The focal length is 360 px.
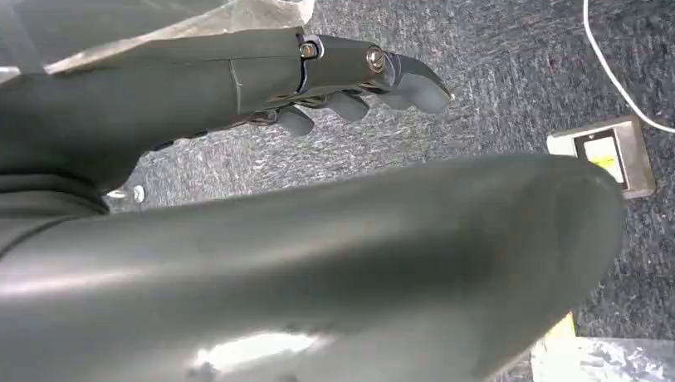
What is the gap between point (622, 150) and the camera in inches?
19.33

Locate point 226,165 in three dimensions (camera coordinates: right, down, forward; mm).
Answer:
(-268, -61, 868)

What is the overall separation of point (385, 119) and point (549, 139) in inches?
10.84

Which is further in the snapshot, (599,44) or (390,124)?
(390,124)

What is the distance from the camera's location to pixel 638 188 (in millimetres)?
483

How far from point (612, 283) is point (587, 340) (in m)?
0.095

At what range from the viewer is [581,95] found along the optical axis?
516mm

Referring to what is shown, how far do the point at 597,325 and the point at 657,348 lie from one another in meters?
0.073

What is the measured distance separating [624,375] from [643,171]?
0.296 m

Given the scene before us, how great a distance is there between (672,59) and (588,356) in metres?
0.438

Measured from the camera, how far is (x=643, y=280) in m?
0.483

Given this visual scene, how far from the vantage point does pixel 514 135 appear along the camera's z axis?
56.0cm

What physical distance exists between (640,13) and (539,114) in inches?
7.03

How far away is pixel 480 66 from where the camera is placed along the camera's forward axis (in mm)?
584

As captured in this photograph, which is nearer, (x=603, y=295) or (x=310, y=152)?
(x=603, y=295)

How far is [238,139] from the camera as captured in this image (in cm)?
84.9

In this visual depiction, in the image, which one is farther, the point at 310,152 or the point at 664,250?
the point at 310,152

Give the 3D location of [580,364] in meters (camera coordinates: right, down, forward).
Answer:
(0.369, 0.264, 0.518)

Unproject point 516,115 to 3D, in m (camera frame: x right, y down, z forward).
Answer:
(0.286, -0.120, 0.558)

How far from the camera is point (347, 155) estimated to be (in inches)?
27.99

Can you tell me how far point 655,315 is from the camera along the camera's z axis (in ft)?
1.564
